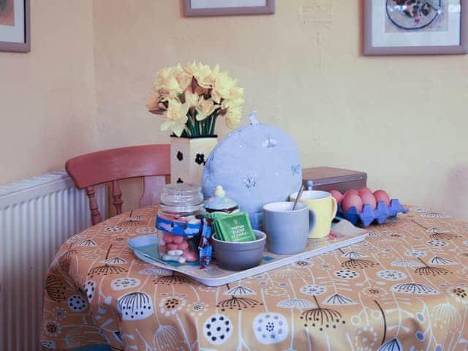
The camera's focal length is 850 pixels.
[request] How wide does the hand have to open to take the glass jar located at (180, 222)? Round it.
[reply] 8 cm
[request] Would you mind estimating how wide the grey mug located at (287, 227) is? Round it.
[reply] 9 cm
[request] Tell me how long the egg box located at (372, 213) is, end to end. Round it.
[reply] 14 cm
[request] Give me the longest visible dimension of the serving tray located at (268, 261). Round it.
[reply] 41 cm
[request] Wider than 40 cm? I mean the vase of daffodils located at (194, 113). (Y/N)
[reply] N
